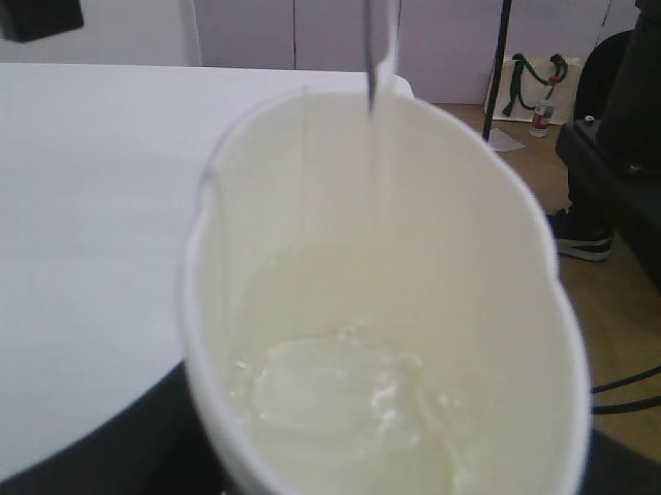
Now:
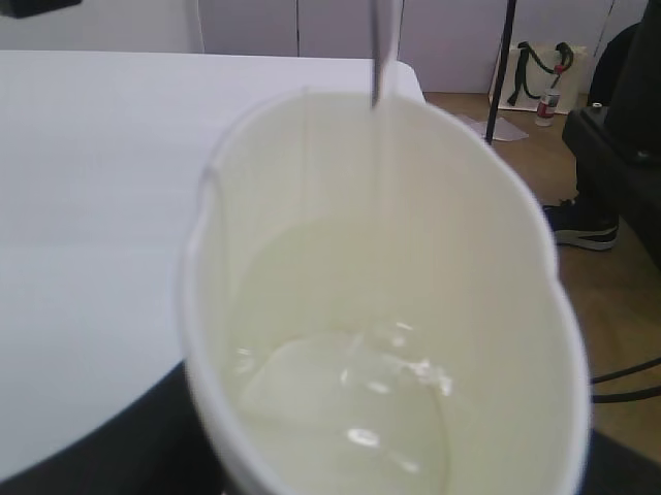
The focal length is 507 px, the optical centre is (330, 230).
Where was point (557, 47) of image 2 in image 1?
[551, 59]
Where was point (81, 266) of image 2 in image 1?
[76, 279]
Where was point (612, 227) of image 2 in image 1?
[607, 238]
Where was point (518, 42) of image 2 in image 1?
[513, 54]
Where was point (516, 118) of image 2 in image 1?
[511, 128]
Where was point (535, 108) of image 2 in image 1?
[530, 119]
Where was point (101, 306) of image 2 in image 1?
[96, 320]
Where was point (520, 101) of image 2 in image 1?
[515, 112]
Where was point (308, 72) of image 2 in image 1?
[304, 85]
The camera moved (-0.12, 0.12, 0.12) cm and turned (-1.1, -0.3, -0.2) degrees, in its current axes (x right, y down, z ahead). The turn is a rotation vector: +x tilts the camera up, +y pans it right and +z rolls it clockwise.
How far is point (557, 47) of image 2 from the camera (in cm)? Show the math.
Match in image 1: (551, 59)
Lens distortion: small
Without the rotation = (551, 59) rotated by (1.1, 0.3, 0.2) degrees = (556, 48)
Shift in x = 556 - 557 = -1 px, too small to triangulate
Depth by eye ≈ 195.1 cm
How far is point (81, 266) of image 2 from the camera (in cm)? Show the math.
Match in image 1: (76, 279)
Lens distortion: small
Without the rotation = (76, 279) rotated by (1.1, 0.3, 0.2) degrees = (80, 268)
Shift in y = 268 - 266 = 2 px, too small to triangulate
Depth by eye ≈ 28.1 cm
